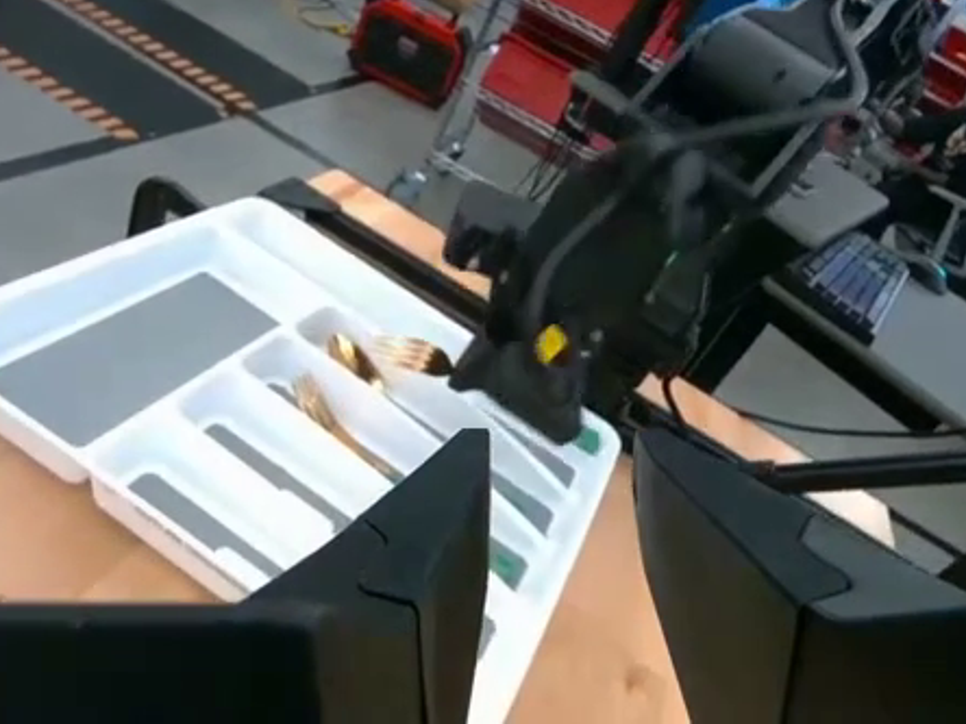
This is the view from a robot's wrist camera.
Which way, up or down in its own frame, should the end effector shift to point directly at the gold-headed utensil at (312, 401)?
Move the gripper down.
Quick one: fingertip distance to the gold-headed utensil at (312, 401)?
It measures 42.2 cm.
